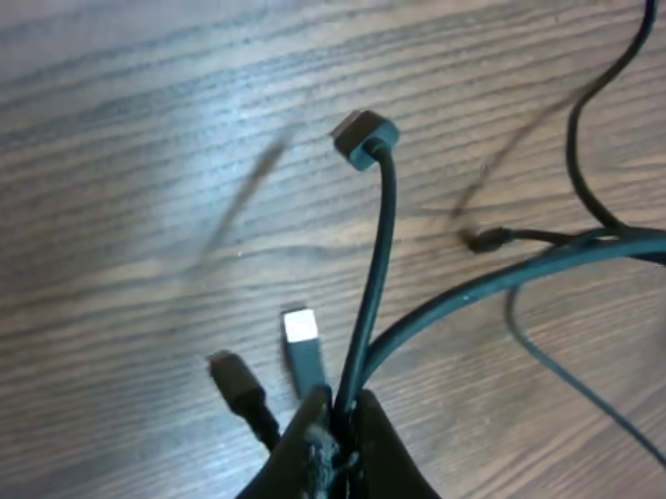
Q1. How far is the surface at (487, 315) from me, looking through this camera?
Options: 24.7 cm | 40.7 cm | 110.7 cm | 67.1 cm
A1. 24.7 cm

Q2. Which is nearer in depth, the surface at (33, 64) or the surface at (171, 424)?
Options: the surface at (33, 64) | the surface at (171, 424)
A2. the surface at (33, 64)

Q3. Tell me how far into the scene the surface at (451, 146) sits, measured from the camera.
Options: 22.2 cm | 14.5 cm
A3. 22.2 cm

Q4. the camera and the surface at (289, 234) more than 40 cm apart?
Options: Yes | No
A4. No

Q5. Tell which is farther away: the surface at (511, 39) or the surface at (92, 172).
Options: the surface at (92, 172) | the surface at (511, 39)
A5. the surface at (511, 39)

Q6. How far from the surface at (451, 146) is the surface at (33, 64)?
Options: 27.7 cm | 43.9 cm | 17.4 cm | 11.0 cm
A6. 17.4 cm

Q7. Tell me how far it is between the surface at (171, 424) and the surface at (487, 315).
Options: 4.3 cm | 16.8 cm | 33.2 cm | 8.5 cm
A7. 16.8 cm

